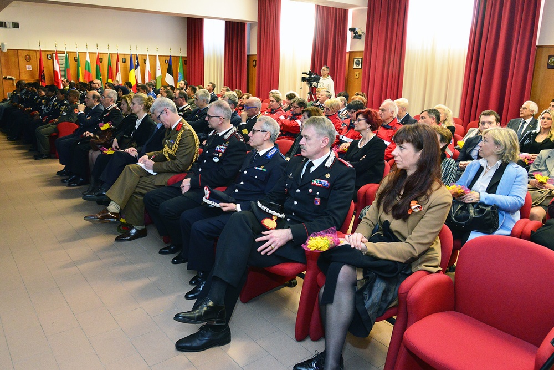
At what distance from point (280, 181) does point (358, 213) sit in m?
1.04

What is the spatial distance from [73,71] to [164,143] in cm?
1123

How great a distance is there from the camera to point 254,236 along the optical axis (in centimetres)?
259

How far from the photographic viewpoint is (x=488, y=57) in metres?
6.63

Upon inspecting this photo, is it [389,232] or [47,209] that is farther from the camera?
[47,209]

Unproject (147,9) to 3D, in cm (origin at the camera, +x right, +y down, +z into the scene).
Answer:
(-277, -373, 897)

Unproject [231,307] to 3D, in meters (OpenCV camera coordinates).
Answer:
(-0.27, 0.74, 2.53)

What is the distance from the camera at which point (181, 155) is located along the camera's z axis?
408 cm

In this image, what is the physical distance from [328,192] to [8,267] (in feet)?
8.70

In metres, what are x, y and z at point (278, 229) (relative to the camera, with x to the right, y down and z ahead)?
(0.01, 0.27, 2.52)

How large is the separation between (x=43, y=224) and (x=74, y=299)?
1.79 m

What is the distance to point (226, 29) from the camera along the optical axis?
12758mm

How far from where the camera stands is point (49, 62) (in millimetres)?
13242

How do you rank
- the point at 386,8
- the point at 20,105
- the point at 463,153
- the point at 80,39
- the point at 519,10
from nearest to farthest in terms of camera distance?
the point at 463,153, the point at 519,10, the point at 386,8, the point at 20,105, the point at 80,39

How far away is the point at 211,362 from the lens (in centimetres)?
232

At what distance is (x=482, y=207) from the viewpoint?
109 inches

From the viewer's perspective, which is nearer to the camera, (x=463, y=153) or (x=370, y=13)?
(x=463, y=153)

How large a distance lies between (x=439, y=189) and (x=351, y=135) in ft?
10.1

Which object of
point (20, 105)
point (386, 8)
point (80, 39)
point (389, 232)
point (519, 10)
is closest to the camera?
point (389, 232)

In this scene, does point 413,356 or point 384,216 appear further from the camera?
point 384,216

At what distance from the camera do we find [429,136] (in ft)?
7.19

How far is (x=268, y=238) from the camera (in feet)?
8.07

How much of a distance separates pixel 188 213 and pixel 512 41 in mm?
5794
